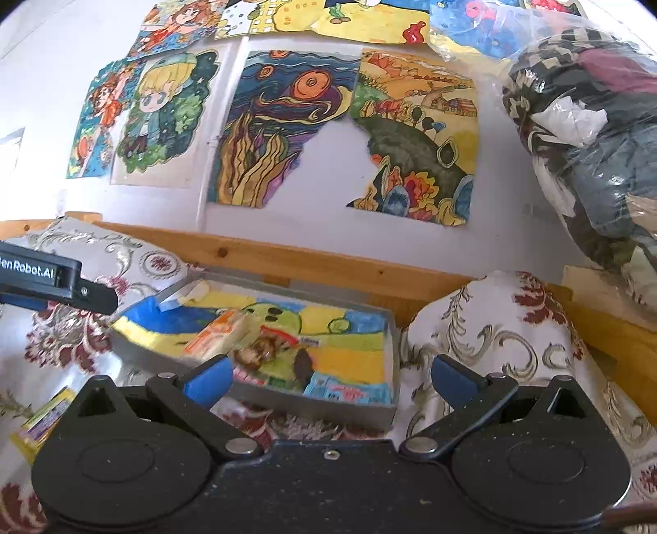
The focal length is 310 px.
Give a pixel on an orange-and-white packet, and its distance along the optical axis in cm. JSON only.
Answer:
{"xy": [220, 333], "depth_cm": 35.7}

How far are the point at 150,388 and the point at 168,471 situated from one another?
3.7 cm

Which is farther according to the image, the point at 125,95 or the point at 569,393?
the point at 125,95

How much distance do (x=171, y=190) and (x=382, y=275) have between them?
48.9cm

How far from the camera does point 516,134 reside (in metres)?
0.512

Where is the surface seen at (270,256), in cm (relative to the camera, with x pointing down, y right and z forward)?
(-4.8, -10.8, 52.8)

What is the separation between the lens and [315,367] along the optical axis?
369 millimetres

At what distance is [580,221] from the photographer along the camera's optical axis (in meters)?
0.332

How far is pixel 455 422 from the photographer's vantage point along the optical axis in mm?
63

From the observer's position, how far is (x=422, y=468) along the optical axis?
0.160ft

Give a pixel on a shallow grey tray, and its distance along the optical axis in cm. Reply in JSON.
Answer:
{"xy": [329, 405], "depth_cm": 27.4}

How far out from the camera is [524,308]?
320 millimetres

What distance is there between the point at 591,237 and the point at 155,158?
0.854 meters

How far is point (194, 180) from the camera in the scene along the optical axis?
0.585 metres

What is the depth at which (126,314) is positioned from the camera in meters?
0.343

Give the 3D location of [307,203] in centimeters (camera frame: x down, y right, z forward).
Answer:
(-15.4, -4.8, 57.8)

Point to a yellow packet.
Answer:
(43,423)

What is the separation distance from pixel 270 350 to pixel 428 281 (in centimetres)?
29.0

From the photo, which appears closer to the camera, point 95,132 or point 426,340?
point 426,340
